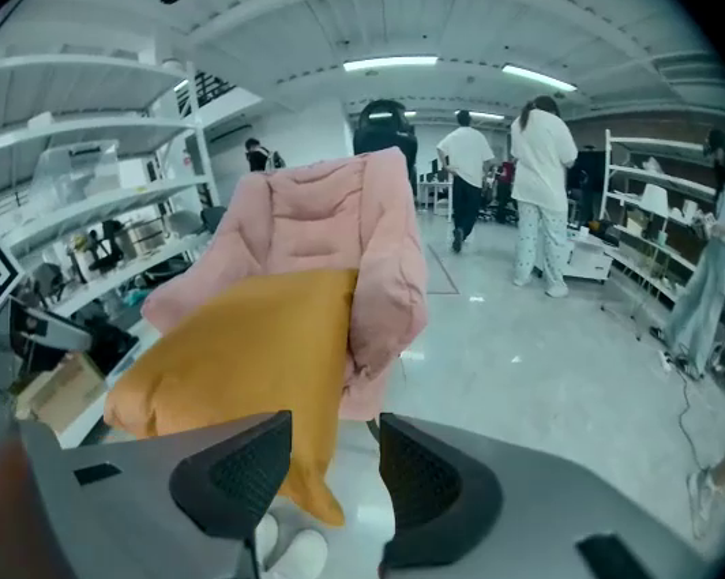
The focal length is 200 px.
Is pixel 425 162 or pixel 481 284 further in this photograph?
pixel 425 162

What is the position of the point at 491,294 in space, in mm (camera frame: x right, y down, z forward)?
(963, 25, 1441)

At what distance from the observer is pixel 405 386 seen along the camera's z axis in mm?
792

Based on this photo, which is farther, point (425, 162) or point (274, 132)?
point (425, 162)

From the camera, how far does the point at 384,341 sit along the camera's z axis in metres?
0.28

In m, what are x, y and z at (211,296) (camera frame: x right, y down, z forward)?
(-0.382, 0.010, 0.440)

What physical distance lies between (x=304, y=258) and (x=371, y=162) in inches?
16.23

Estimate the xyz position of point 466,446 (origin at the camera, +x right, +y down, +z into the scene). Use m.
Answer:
(0.044, 0.061, 0.065)

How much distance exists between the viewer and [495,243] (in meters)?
2.69

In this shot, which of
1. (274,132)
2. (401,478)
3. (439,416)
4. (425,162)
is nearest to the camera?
(401,478)

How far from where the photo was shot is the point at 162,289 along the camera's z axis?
356mm

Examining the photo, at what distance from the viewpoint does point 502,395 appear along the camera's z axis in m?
0.71

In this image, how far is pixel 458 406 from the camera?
2.269 feet

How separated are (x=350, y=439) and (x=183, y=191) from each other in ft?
7.13

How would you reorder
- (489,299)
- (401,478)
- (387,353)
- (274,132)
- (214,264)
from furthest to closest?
(274,132) → (489,299) → (214,264) → (387,353) → (401,478)

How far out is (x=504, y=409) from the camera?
655mm

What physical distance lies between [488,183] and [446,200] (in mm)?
1011

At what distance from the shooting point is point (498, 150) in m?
4.40

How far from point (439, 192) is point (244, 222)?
5158 millimetres

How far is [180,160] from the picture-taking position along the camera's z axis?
3.734 feet

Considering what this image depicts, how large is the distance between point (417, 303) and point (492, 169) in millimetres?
5319

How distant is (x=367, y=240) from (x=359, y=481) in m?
0.74

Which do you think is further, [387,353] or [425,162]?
[425,162]
